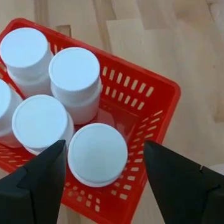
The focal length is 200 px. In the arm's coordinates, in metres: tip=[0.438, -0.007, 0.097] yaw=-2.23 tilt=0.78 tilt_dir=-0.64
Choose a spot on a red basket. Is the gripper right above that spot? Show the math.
Red basket: at (151, 102)
Spot straight below the gripper: (105, 153)
Error right in the picture ≈ 0.044 m
Error up in the picture ≈ 0.053 m
Picture right, in the arm's axes = (cos(yaw), sin(yaw)) = (cos(-2.23), sin(-2.23)) = (-0.612, -0.790)
Picture up, in the arm's axes = (-sin(yaw), cos(yaw)) = (0.790, -0.612)
Move = error right · picture right + error up · picture up = 0.044 · (-0.612, -0.790) + 0.053 · (0.790, -0.612) = (0.015, -0.067) m
Target = tip + move = (0.438, -0.007) + (0.015, -0.067) = (0.453, -0.074) m
Length of the move = √(0.015² + (-0.067)²) = 0.069 m
Lined up (within 0.02 m)? 0.069 ≥ 0.02, so no
